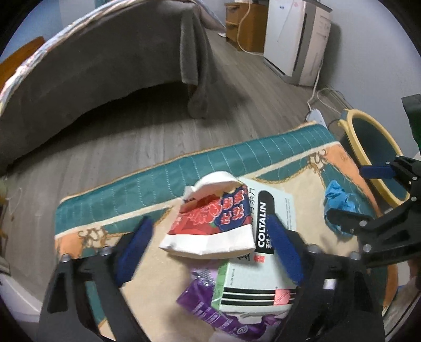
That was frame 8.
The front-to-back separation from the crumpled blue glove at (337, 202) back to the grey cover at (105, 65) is 23.7 cm.
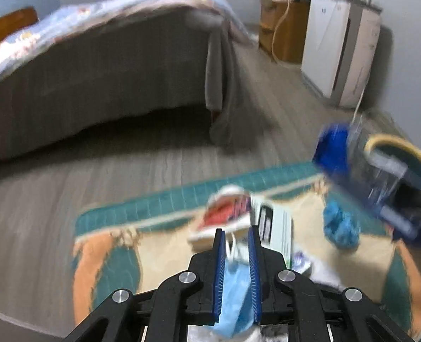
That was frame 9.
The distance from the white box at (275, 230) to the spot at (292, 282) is 20.8 cm.
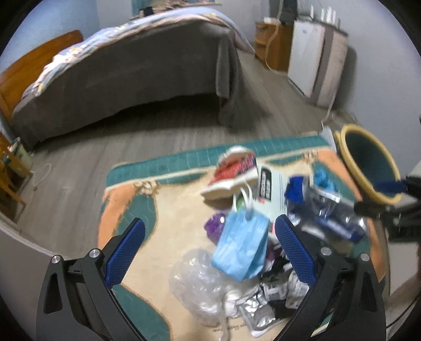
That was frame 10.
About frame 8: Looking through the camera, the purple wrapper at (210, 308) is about 10.3 cm away.
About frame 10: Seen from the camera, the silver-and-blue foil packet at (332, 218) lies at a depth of 17.3 cm.
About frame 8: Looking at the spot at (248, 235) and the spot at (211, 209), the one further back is the spot at (211, 209).
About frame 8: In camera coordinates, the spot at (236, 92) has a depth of 71.3 cm.
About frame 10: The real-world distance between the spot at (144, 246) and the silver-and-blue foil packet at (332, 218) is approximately 28.1 cm.
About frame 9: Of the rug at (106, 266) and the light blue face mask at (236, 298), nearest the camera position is the light blue face mask.
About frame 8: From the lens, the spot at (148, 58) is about 40.8 cm away.
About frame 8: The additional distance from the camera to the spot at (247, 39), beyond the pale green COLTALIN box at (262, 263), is 90.5 cm.
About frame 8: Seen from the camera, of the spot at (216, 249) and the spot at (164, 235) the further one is the spot at (164, 235).
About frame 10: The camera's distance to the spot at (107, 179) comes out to 29.6 cm.
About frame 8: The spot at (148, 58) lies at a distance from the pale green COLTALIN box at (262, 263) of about 59.7 cm.
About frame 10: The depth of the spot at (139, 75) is 56.9 cm.
